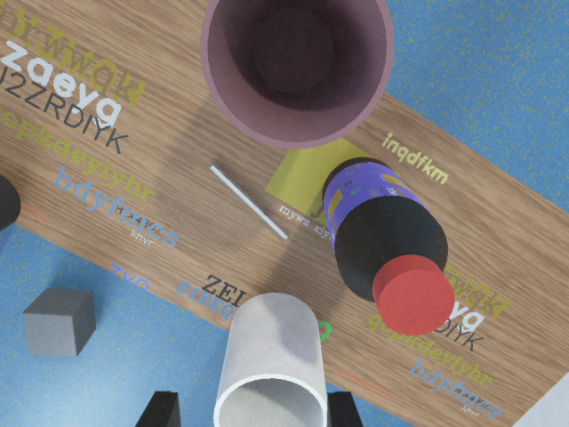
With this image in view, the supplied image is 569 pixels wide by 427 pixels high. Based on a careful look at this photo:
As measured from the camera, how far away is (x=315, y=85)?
10.70 inches

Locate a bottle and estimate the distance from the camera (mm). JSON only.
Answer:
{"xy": [388, 245], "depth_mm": 189}

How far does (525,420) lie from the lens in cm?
115.6

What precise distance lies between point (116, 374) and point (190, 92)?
0.765ft

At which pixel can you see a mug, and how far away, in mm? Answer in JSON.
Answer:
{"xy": [272, 351], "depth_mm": 264}

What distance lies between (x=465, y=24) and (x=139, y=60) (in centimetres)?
19.8

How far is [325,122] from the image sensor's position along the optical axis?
204mm

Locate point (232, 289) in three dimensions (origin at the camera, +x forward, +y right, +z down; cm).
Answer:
(32.7, -3.9, 5.6)

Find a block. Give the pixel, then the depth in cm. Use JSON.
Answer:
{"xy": [60, 322], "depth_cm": 29.8}

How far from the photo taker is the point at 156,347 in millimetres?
346

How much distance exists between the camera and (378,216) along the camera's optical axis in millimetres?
200

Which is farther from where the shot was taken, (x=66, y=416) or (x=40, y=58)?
(x=66, y=416)

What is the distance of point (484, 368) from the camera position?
1.155ft

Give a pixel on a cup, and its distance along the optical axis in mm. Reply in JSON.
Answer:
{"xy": [296, 66], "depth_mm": 268}

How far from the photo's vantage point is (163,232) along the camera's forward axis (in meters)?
0.31

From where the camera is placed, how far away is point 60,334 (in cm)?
30.2

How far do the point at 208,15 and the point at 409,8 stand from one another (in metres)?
0.14

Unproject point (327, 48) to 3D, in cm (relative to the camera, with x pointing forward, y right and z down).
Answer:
(26.5, 2.6, -9.9)

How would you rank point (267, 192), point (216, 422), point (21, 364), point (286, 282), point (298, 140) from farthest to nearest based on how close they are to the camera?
1. point (21, 364)
2. point (286, 282)
3. point (267, 192)
4. point (216, 422)
5. point (298, 140)

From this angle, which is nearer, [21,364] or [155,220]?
[155,220]

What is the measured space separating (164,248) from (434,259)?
197 millimetres
